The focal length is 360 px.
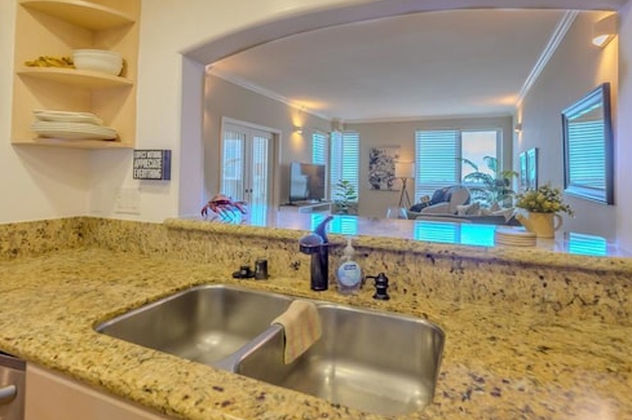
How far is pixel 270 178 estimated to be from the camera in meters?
5.98

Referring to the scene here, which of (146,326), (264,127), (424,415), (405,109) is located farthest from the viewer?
(405,109)

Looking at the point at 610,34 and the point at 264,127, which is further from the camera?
the point at 264,127

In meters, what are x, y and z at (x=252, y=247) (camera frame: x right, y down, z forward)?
(-0.25, 0.15, 1.45)

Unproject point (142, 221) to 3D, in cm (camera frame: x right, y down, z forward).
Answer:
(-82, 5, 172)

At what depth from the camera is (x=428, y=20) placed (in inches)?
116

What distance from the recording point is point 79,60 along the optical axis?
62.7 inches

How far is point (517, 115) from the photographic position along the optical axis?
5.95m

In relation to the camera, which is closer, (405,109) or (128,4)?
(128,4)

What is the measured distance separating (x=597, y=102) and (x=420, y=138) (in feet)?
18.1

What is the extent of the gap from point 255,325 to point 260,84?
4.63 metres

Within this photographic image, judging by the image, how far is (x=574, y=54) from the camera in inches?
106

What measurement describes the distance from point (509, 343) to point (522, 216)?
1.96 feet

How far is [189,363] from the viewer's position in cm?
75

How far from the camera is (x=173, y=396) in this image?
63 cm

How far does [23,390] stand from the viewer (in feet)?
2.85

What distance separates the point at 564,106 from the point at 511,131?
165 inches

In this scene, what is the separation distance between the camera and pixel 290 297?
1.19 m

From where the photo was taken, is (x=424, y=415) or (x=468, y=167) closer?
(x=424, y=415)

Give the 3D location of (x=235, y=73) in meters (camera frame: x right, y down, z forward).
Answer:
(-1.04, -1.80, 4.68)

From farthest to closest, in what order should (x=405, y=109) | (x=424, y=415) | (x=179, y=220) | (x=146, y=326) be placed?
(x=405, y=109), (x=179, y=220), (x=146, y=326), (x=424, y=415)

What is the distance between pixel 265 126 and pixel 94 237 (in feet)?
13.7

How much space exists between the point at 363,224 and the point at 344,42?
2.52 meters
